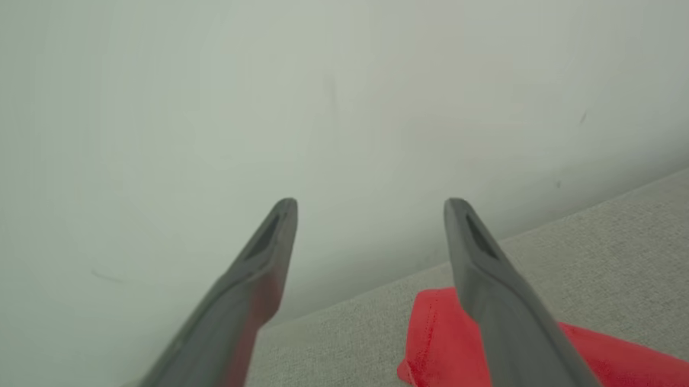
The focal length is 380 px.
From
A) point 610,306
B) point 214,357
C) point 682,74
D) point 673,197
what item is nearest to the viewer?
point 214,357

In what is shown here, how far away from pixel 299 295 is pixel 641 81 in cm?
44.3

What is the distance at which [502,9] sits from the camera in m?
0.299

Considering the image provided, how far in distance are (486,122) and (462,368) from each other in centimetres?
22.7

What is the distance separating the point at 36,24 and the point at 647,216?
494mm

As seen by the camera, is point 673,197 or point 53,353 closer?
point 673,197

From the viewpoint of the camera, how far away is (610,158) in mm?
404

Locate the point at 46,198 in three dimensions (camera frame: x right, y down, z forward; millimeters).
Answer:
(-275, 5, 350)

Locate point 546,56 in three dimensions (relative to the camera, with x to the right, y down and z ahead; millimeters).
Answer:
(188, -127, 327)

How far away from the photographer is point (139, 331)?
46.4cm

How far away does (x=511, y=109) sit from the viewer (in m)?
0.354

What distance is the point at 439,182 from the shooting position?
0.393 m

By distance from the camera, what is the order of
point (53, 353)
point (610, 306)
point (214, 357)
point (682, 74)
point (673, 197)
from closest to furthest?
point (214, 357) → point (610, 306) → point (673, 197) → point (682, 74) → point (53, 353)

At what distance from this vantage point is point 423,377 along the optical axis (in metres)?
0.249

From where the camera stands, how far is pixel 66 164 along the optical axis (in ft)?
1.098

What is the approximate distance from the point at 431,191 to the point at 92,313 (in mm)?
407

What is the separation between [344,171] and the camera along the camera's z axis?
1.217 ft

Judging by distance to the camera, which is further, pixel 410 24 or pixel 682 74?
pixel 682 74

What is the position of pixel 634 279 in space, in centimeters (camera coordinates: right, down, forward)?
(20.0, 6.0, 24.6)

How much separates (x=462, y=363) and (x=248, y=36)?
28.4 cm

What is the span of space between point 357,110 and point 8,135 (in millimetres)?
295

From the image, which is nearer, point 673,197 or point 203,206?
point 673,197

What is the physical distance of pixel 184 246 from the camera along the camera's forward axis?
400 mm
